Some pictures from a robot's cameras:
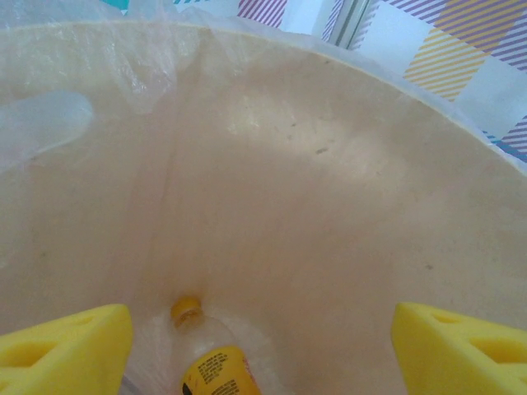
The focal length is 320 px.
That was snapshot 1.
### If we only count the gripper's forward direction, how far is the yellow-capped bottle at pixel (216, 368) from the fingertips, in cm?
10.9 cm

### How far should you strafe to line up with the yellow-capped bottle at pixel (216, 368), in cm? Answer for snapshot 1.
left 3.6 cm

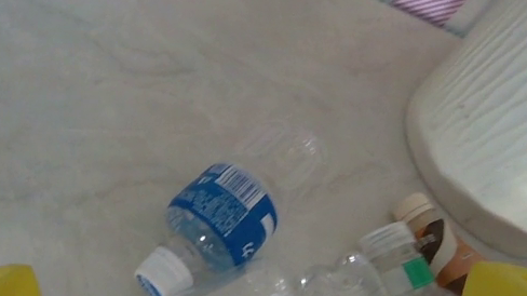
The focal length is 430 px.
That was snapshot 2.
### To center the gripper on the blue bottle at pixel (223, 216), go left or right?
left

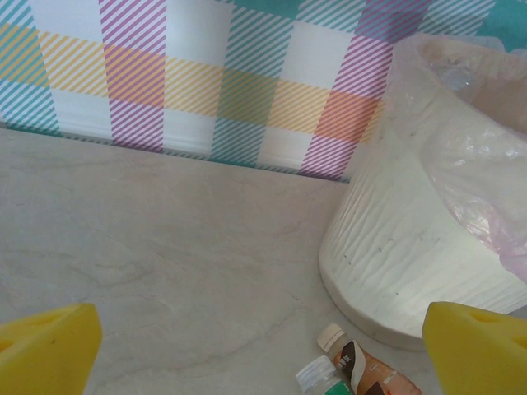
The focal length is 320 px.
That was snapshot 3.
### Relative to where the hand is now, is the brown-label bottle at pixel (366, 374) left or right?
right

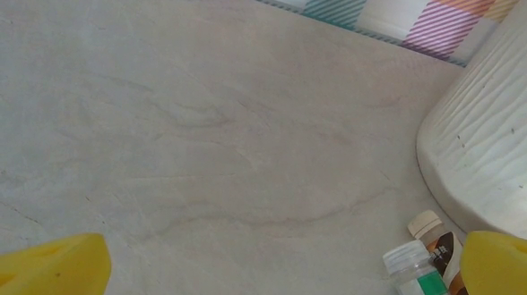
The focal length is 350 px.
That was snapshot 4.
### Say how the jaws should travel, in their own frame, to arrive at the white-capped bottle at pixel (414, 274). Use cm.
right 11.5 cm / down 18.3 cm / forward 14.6 cm

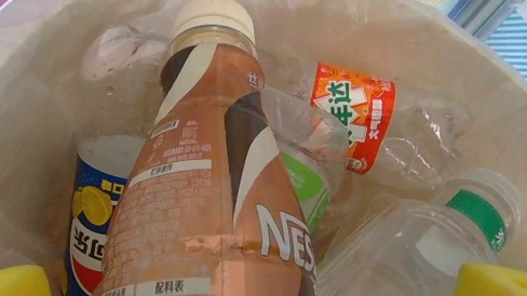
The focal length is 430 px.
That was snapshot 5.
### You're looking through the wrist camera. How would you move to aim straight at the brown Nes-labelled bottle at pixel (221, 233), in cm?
left 0.6 cm / up 1.3 cm

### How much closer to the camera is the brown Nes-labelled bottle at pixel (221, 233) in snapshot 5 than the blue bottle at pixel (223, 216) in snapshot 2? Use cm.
16.7 cm

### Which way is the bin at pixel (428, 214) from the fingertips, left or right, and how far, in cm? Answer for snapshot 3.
right 14.5 cm

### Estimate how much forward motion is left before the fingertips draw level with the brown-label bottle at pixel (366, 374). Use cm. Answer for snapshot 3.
15.3 cm

